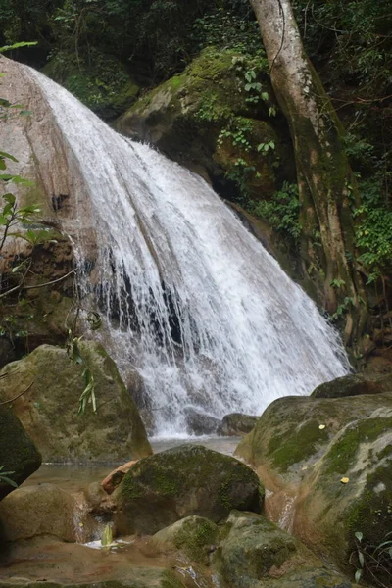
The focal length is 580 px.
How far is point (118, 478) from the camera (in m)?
3.760
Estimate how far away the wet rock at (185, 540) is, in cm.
302.3
